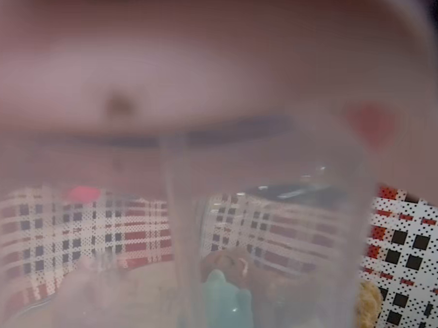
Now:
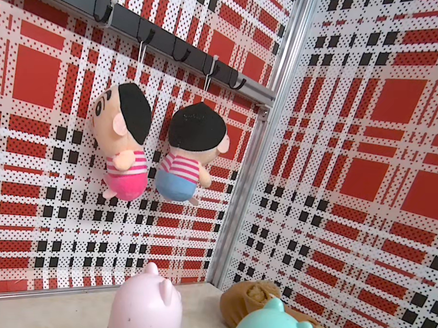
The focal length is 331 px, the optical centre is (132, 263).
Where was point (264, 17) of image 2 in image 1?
out of view
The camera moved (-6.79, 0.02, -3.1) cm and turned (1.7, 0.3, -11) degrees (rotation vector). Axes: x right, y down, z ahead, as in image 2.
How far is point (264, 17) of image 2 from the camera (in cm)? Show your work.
In image 1: out of view, so can't triangulate
Depth by eye ~ 71.3 cm
